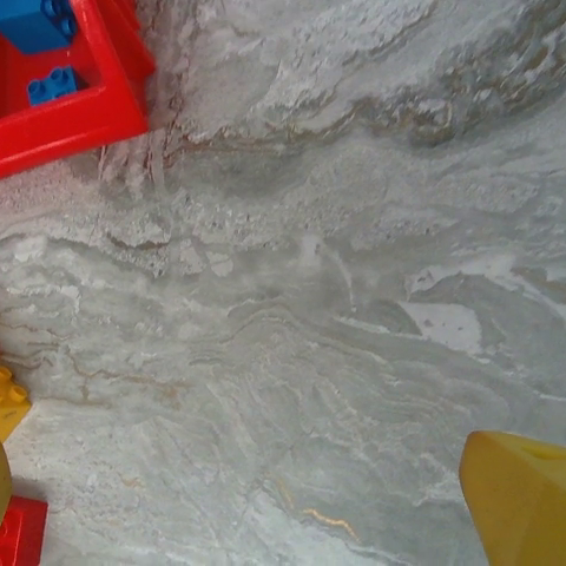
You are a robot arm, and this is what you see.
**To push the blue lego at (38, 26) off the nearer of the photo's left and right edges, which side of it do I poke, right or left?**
Right.

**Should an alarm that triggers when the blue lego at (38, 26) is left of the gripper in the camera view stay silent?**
No.

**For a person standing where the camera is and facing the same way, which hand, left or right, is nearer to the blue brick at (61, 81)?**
Left.

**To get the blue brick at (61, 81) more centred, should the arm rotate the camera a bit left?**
Yes.

